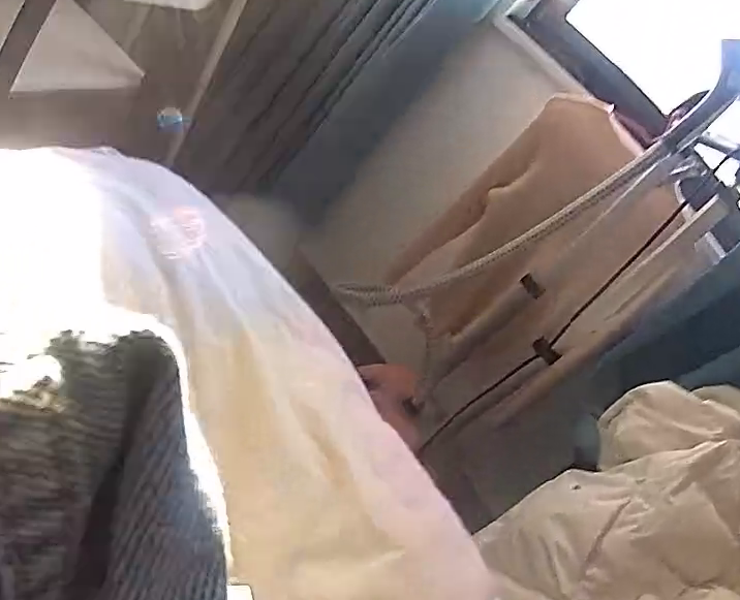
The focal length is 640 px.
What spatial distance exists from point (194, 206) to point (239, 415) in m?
0.149

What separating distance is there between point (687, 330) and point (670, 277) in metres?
0.101

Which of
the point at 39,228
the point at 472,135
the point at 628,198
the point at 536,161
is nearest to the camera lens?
the point at 39,228

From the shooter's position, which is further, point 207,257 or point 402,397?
point 402,397

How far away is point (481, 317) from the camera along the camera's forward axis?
1.198 metres

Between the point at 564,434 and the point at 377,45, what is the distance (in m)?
0.859

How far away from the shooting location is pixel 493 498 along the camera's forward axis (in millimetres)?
1260

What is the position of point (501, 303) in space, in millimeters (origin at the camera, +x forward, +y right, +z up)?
(1169, 247, 2)

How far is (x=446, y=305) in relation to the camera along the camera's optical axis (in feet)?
4.120

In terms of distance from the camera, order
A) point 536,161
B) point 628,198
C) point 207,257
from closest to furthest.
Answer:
point 207,257 < point 628,198 < point 536,161

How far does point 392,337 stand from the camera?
1.374 metres

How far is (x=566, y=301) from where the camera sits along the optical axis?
1.073m

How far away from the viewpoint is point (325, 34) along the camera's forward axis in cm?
131.2

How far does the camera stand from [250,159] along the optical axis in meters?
1.449

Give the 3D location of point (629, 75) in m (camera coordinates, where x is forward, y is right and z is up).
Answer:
(1.241, 0.586, 0.500)

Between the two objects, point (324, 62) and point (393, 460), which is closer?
point (393, 460)

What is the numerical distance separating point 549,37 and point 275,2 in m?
0.607

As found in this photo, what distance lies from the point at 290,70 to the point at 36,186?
1.156 metres

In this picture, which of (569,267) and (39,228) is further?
(569,267)

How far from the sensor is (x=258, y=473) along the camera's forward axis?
0.276m

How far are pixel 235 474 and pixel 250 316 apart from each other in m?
0.096

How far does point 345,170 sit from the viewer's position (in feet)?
4.776

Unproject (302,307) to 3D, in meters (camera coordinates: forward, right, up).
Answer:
(0.388, -0.041, -0.005)
